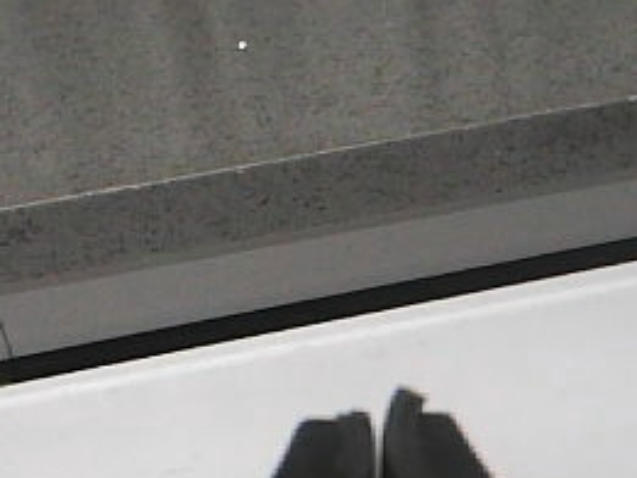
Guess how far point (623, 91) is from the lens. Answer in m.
~0.563 metres
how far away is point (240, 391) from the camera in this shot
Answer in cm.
~56.0 centimetres
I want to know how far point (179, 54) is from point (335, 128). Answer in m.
~0.150 metres
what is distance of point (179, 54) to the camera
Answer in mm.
~681 millimetres
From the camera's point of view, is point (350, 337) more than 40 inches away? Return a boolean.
false
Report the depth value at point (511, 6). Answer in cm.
~68.3 centimetres
